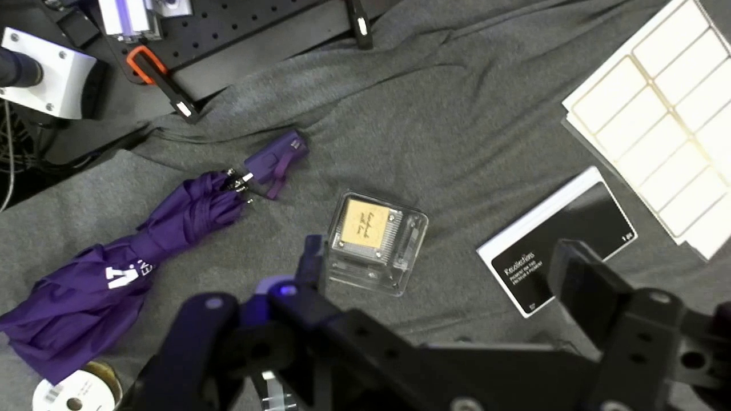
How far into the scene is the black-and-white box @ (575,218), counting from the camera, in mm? About 580 mm.
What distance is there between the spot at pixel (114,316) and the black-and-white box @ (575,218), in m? About 0.602 m.
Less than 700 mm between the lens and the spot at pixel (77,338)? Yes.
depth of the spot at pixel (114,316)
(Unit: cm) About 49.4 cm.
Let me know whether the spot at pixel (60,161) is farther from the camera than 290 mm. Yes.
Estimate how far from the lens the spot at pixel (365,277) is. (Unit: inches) About 22.5 in.
